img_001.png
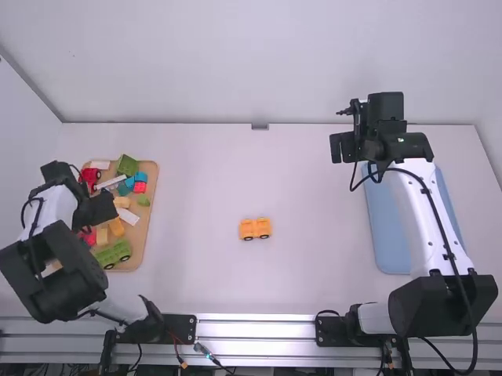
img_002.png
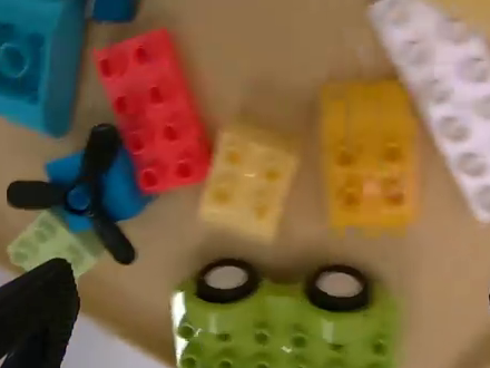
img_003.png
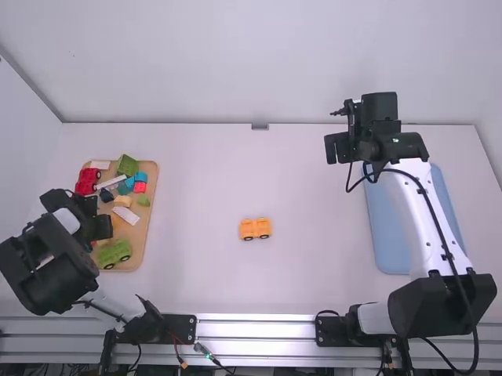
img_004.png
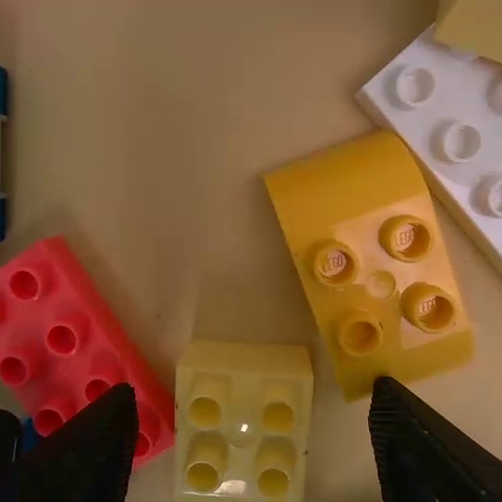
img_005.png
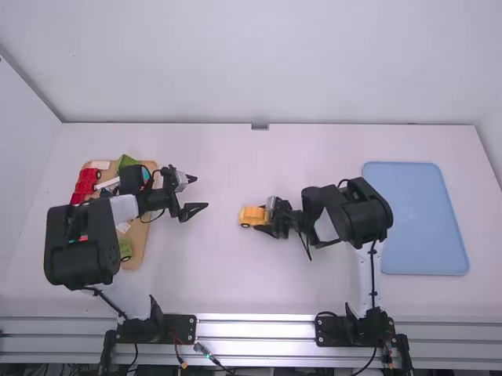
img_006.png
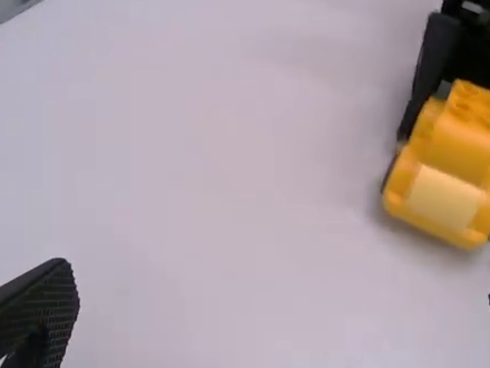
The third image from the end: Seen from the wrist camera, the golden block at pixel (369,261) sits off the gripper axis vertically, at 3cm up.
